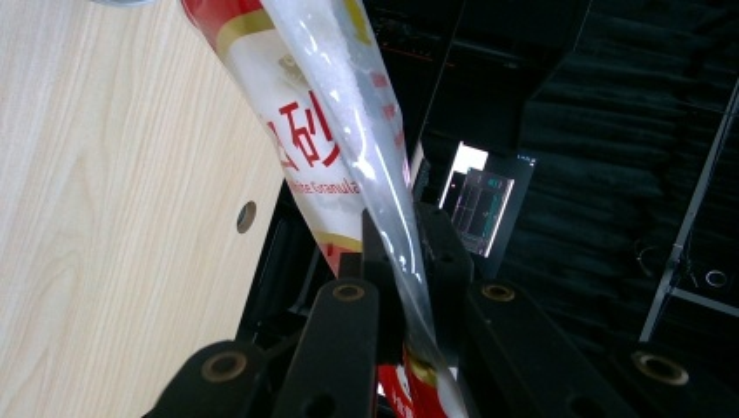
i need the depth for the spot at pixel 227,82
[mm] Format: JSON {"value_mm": 405}
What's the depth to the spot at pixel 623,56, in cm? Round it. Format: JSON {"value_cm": 169}
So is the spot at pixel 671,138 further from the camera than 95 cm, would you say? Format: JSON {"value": true}
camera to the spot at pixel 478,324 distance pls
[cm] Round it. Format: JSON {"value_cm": 6}
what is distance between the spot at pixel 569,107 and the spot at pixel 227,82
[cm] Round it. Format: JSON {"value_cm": 175}
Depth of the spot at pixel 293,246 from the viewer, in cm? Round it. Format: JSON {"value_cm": 139}
